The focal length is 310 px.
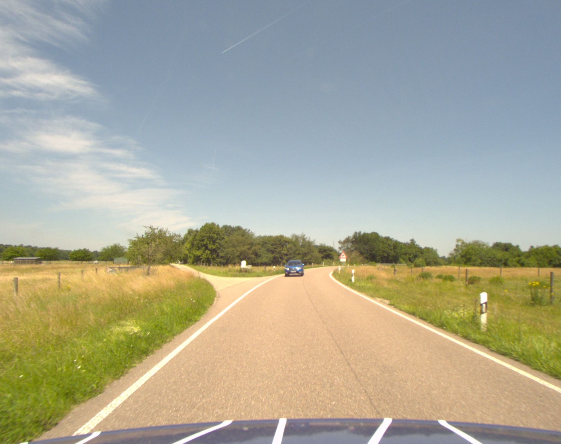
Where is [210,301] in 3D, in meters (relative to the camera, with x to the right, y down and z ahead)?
(-2.84, 3.26, 12.36)

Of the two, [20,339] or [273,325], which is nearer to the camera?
[20,339]

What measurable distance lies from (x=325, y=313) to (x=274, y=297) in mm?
4665

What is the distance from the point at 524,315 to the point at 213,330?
1141cm

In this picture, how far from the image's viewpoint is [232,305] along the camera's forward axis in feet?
38.1

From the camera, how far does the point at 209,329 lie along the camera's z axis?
7579 mm

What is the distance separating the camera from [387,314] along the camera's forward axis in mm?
9746

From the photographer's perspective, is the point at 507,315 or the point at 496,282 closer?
the point at 507,315

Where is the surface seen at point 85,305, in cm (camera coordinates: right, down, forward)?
(-639, 272, 993)

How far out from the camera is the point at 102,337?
6640 mm

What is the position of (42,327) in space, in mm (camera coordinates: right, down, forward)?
(-5327, 2360, 6747)

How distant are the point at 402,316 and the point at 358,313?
138cm

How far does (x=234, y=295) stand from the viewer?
1512cm

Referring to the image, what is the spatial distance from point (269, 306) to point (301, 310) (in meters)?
1.67

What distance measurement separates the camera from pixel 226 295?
1523cm

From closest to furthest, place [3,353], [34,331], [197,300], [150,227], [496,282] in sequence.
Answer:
[3,353] < [34,331] < [197,300] < [496,282] < [150,227]

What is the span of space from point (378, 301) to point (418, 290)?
8015 mm

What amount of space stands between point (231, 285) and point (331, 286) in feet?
23.3

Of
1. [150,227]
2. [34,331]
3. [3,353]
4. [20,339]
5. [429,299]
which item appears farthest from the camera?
[150,227]

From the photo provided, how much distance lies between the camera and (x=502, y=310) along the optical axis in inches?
490

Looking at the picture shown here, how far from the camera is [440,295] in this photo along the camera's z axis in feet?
55.6

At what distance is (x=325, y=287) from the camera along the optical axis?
742 inches

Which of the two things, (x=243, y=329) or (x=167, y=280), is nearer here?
(x=243, y=329)
